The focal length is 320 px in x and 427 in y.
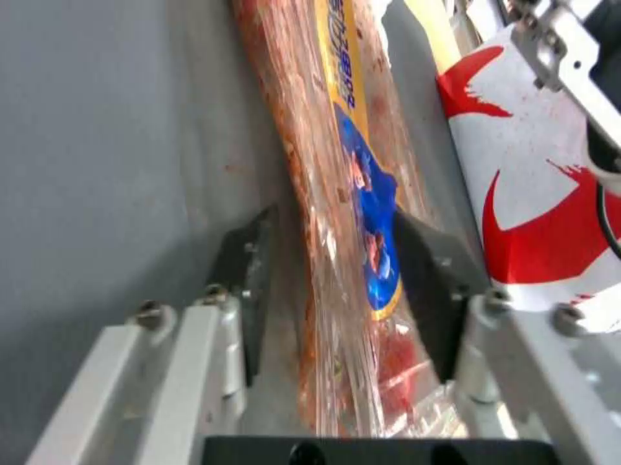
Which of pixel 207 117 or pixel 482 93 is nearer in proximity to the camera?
pixel 207 117

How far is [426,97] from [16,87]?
39.1 centimetres

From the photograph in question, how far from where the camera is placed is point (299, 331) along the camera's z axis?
12.8cm

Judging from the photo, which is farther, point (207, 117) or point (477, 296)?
point (207, 117)

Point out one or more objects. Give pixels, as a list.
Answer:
- clear plastic tray [349,258]

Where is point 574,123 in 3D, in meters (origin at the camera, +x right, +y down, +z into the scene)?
(0.258, -0.080, 0.303)

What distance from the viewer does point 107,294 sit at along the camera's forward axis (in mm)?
86

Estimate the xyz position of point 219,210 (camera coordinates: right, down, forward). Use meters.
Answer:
(-0.034, -0.006, 0.119)

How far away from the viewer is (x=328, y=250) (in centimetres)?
11.5

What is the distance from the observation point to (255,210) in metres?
0.132

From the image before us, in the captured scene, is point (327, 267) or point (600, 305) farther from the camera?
point (600, 305)

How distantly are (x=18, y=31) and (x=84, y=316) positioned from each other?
6.5 cm

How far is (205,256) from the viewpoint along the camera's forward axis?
0.361 ft

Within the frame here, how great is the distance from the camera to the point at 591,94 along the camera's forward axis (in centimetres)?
12.4

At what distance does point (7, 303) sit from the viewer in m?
0.071

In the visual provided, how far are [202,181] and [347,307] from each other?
6.5cm

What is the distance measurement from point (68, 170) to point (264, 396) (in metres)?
0.080

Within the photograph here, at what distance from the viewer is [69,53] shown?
0.097 meters
